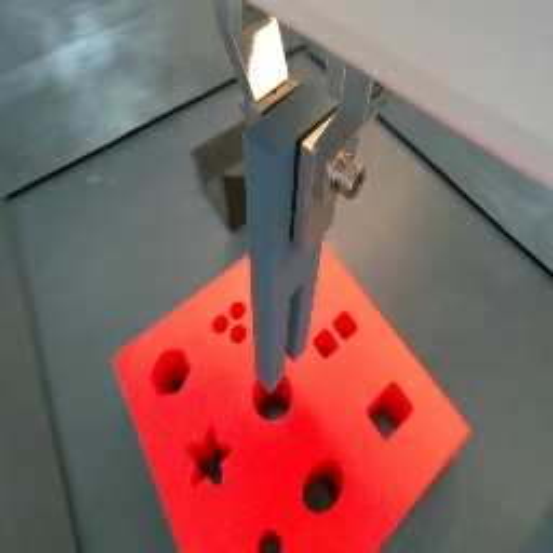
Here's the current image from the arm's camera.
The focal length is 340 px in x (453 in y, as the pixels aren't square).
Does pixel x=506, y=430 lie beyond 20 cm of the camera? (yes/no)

Yes

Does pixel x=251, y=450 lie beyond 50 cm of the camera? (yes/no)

No

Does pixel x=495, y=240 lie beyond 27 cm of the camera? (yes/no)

Yes

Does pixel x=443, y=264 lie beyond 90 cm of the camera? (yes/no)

No

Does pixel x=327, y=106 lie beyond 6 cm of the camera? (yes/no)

Yes

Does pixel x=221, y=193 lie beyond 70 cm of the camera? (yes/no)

No

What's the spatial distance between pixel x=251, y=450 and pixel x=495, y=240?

36.9 cm

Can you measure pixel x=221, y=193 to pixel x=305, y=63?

29.0 cm

